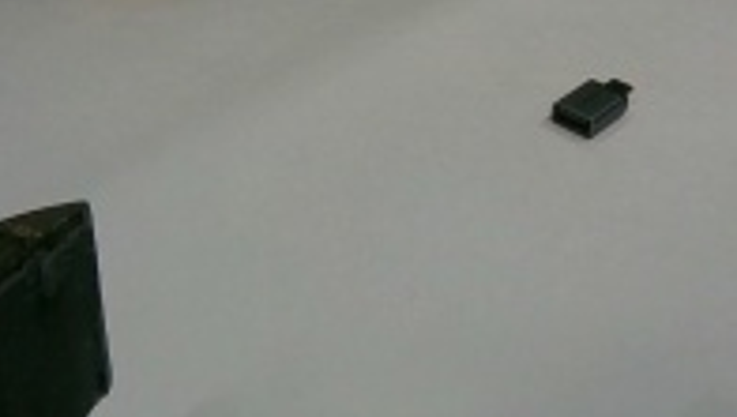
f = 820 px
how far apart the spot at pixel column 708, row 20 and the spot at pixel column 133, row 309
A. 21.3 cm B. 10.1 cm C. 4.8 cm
A

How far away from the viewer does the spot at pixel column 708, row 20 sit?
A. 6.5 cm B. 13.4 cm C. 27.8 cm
C

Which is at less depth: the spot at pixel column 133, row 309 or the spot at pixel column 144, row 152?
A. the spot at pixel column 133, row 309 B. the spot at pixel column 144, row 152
A

